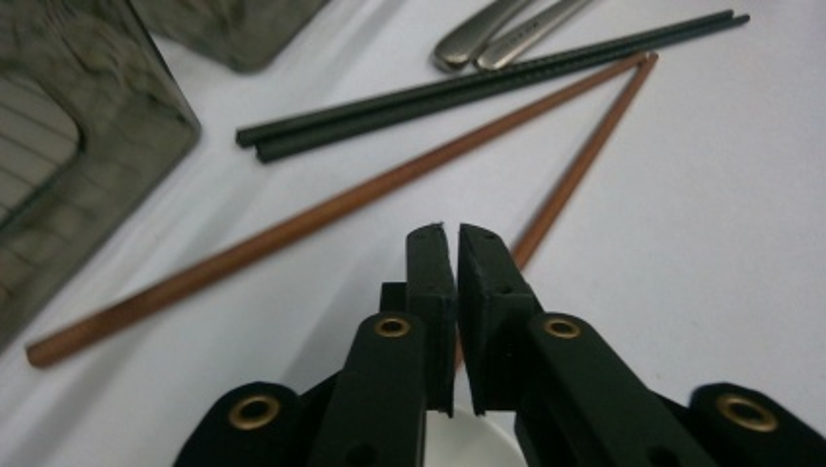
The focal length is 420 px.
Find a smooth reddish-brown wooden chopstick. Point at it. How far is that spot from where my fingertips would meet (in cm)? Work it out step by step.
Where the fingertips would meet: pixel (451, 257), depth ≈ 11.2 cm
Smooth reddish-brown wooden chopstick: pixel (201, 275), depth ≈ 13.3 cm
Forward = object depth − fingertip depth = 13.3 − 11.2 = 2.1 cm
Right of the fingertips ≈ -7.7 cm
Down from the fingertips ≈ 0.7 cm
Straight-line distance = √(forward² + right² + down²) = √(2.1² + (-7.7)² + 0.7²) = 8.0 cm
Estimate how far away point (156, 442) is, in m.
0.114
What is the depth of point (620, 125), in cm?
17.2
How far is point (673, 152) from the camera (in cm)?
16.8
